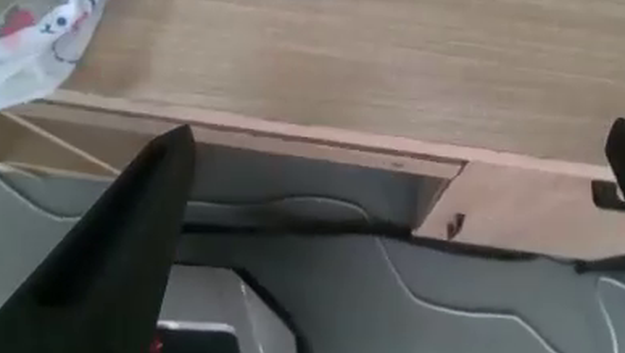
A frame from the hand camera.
Give an estimate of the distance between point [418, 18] and point [273, 179]. I need it in millimetres.

735

Is point [91, 153] at less than 400 mm from the camera? True or false?

false

Taking 200 mm as the threshold, is point [418, 18] beyond it from the camera? True or false?

true

Range to point [218, 257] (millimetres)?

1096

what is distance of point [529, 226] to the camera
I need it in millimetres.

694

Has point [311, 37] got more than 300 mm of space between it and the camera? True or false?

true

If I'm looking through this camera, how far away is point [318, 176] (millimetres)?

1089

